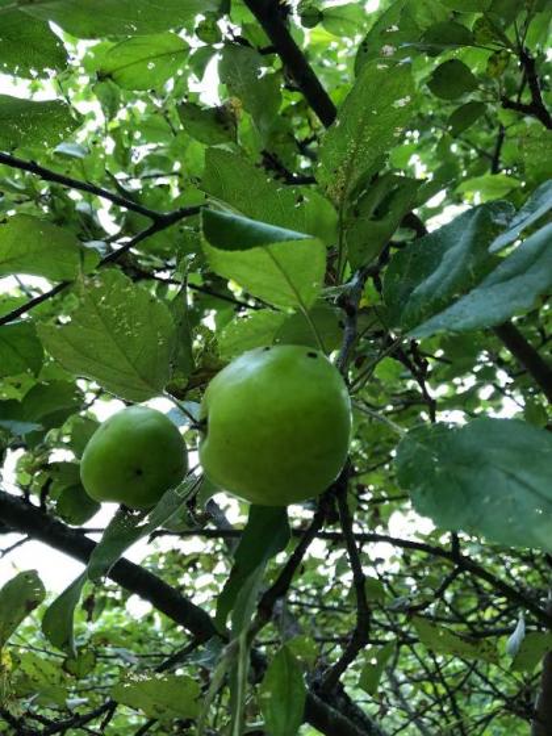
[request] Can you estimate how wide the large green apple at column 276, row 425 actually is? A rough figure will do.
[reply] 66 mm
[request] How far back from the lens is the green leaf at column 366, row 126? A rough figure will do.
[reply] 545 mm
